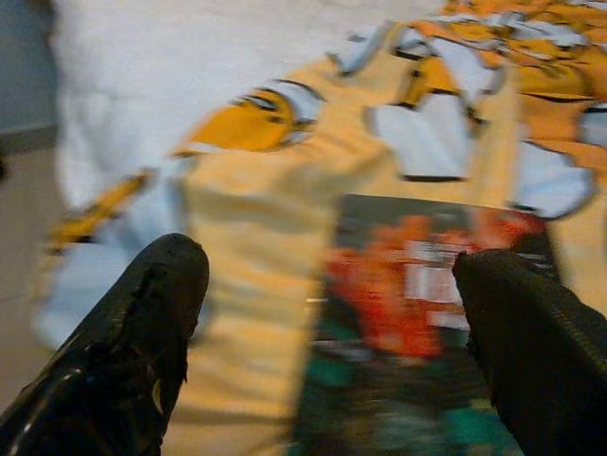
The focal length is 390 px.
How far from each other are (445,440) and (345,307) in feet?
0.254

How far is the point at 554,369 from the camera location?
2.59 inches

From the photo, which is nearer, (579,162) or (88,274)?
(88,274)

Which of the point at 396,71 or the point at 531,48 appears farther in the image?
the point at 531,48

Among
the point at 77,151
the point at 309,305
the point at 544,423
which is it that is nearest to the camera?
the point at 544,423

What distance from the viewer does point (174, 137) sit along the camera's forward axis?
405 millimetres

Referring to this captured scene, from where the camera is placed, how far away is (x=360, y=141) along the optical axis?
319 millimetres

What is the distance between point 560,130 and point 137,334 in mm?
455

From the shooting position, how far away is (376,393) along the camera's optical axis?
0.607 ft

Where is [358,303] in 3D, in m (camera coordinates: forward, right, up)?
(0.217, 0.031, -0.044)

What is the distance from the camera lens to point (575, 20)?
746 mm

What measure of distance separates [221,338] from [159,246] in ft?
0.446

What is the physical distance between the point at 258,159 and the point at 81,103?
0.450m

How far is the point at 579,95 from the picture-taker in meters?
0.448

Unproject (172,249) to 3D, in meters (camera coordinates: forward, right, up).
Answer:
(0.086, -0.029, -0.005)

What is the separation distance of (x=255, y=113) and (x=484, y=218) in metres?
0.224

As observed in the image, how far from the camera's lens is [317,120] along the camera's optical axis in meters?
0.374

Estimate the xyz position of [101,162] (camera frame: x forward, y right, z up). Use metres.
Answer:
(0.449, -0.234, 0.073)

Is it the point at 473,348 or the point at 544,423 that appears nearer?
the point at 544,423

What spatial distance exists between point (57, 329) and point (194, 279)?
0.703 ft

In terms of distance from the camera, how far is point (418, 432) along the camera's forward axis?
0.172m

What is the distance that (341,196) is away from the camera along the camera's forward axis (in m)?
0.270

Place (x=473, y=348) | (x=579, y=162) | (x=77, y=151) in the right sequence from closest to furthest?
1. (x=473, y=348)
2. (x=579, y=162)
3. (x=77, y=151)
